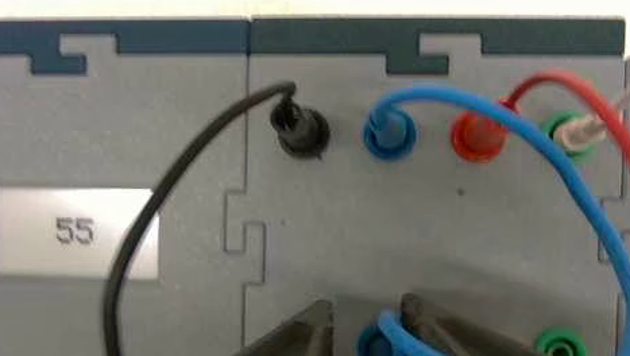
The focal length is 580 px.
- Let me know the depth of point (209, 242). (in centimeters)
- 15.9 centimeters
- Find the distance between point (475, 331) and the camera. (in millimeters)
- 109 millimeters
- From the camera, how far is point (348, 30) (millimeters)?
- 157 millimeters
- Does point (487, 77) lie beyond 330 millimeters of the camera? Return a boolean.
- False
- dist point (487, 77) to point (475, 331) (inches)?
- 2.9 inches
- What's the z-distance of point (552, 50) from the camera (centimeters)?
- 15.1 centimeters
